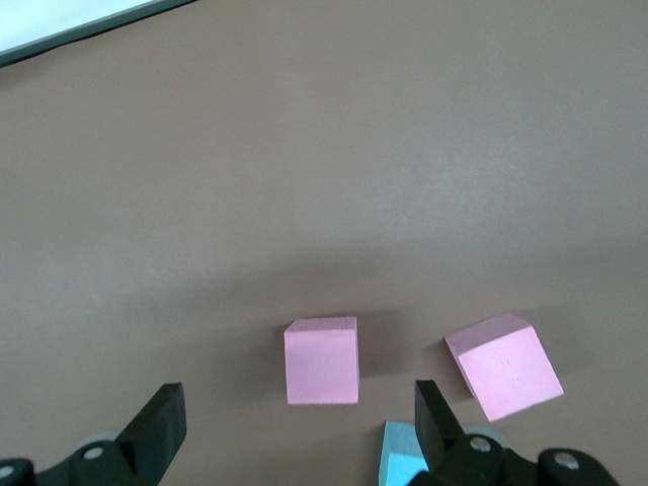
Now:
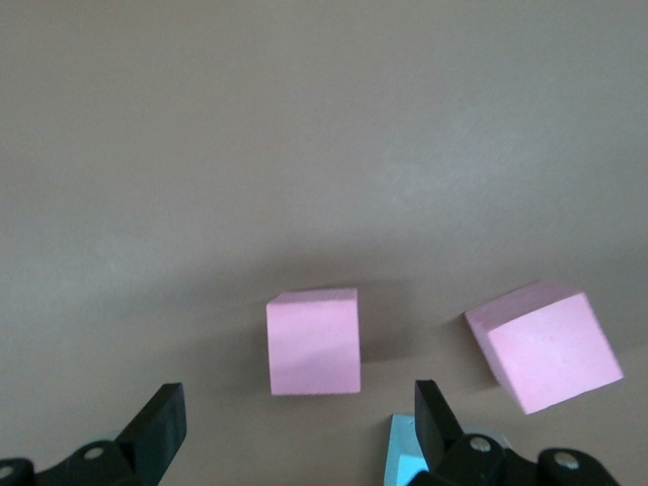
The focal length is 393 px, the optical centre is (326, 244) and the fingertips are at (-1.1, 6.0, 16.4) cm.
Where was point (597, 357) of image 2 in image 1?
[544, 377]
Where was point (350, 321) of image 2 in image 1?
[351, 344]
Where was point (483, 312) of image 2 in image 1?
[458, 338]
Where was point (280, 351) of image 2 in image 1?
[295, 370]
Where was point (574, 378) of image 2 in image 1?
[526, 393]
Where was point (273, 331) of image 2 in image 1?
[290, 354]
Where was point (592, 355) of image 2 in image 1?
[540, 376]
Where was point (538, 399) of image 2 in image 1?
[498, 410]
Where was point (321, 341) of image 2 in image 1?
[327, 361]
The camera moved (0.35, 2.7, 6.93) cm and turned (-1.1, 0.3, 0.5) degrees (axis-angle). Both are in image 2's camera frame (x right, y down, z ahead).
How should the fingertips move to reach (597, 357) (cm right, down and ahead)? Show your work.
Match in image 1: (544, 377)
Lens distortion: small
With the camera's turn undone = (544, 377) rotated by (1.1, -0.3, -0.5) degrees = (541, 366)
Shift in x = 541 − 597 = -56 px
Pixels from centre = 541 − 326 = 215 px
Depth = (focal length × move right − pixels from centre × move ahead) / shift = (393 × 0.35 − 215 × 6.93) / (-56) = (137.55 − 1489.95) / (-56) = -1352.4 / (-56) = 24.2 cm
Right of the camera ≈ 17.0 cm
Down from the camera ≈ 7.0 cm
From the fingertips = (right, down, depth) − fingertips = (17.0, 7.0, 24.2) − (-1.1, 6.0, 16.4) = (18.1, 1.0, 7.8) cm
Would the fingertips close on that exact spot? no
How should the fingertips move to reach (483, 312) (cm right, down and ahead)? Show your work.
Match in image 1: (458, 338)
Lens distortion: small
With the camera's turn undone = (458, 338) rotated by (1.1, -0.3, -0.5) degrees = (456, 329)
Shift in x = 456 − 483 = -27 px
Pixels from centre = 456 − 326 = 130 px
Depth = (focal length × move right − pixels from centre × move ahead) / shift = (393 × 0.35 − 130 × 6.93) / (-27) = (137.55 − 900.9) / (-27) = -763.35 / (-27) = 28.3 cm
Right of the camera = (x − centre x) × depth / focal length = (483 − 326) × 28.3 / 393 = 11.3 cm
Down from the camera = (y − centre y) × depth / focal length = (312 − 244) × 28.3 / 393 = 4.9 cm
From the fingertips = (right, down, depth) − fingertips = (11.3, 4.9, 28.3) − (-1.1, 6.0, 16.4) = (12.4, -1.1, 11.9) cm
Would the fingertips close on that exact spot? no
